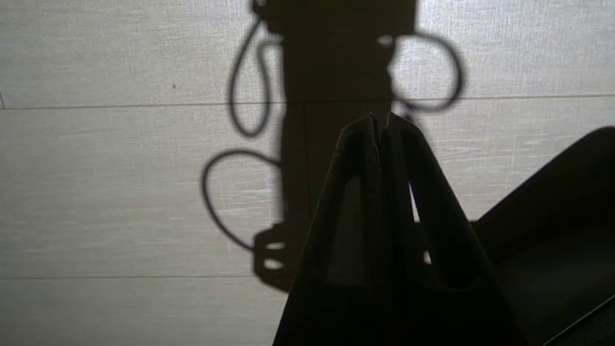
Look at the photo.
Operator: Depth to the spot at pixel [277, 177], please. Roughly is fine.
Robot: Approx. 20 in
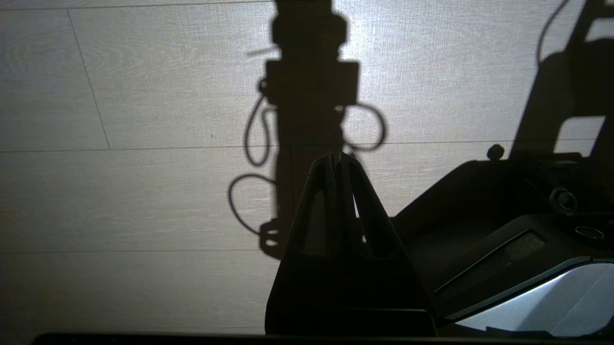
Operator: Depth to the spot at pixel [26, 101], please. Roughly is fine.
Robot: Approx. 18 in
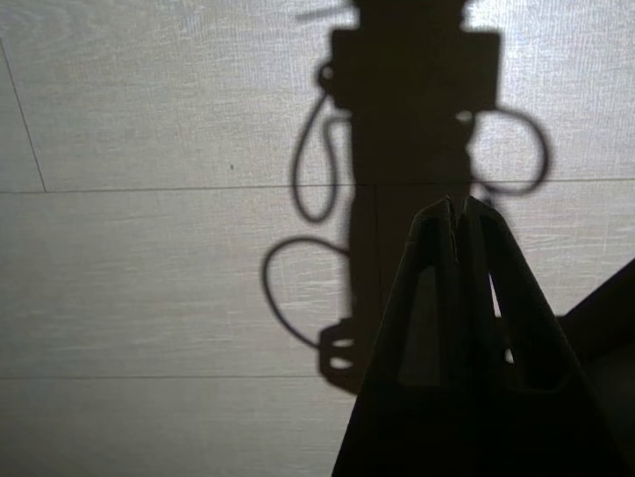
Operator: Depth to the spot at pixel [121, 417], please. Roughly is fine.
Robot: Approx. 25 in
